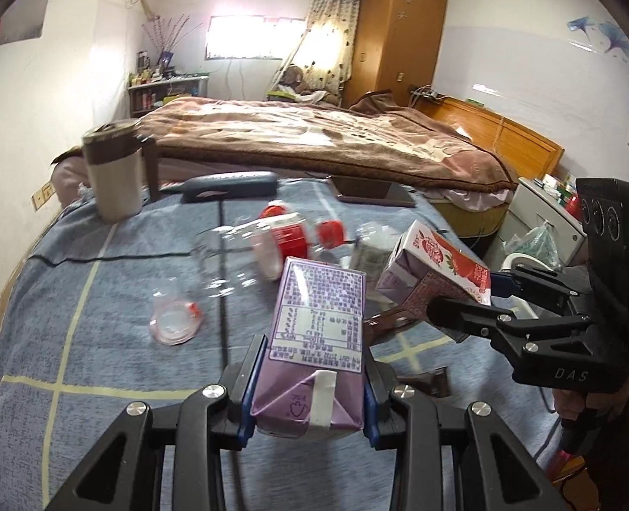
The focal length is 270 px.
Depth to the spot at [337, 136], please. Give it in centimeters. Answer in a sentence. In this image, the depth of the spot at [337, 136] is roughly 106 centimeters.
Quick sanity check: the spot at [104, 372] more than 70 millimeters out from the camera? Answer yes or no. yes
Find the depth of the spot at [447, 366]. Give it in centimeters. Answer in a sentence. The spot at [447, 366] has a depth from the camera of 21 centimeters.
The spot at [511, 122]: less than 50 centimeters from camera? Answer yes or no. no
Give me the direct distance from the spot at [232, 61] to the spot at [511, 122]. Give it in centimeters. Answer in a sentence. The distance from the spot at [232, 61] to the spot at [511, 122] is 253 centimeters.
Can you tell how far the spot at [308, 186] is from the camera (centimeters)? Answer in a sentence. Relative to the camera, the spot at [308, 186] sits at a depth of 43 centimeters.
